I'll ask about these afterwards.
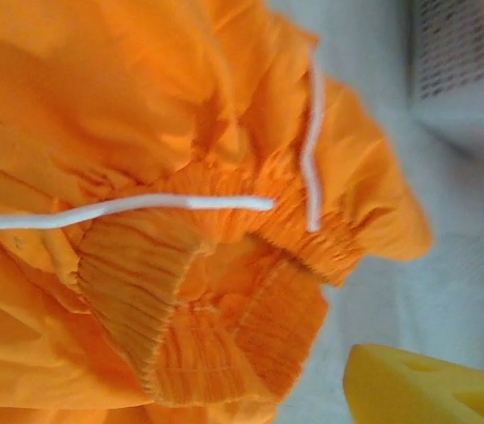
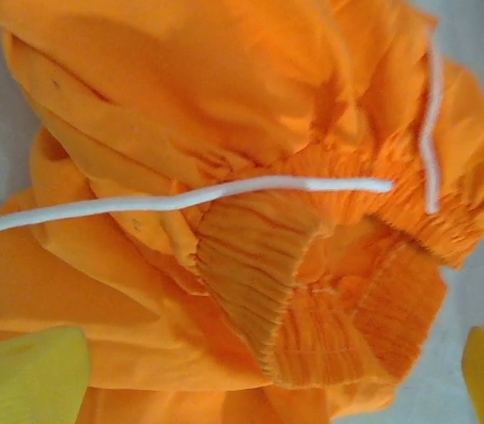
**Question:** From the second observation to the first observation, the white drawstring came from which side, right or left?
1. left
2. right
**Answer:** 2

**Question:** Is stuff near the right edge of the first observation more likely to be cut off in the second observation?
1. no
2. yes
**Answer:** 2

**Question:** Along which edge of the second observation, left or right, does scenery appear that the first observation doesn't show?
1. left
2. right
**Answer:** 1

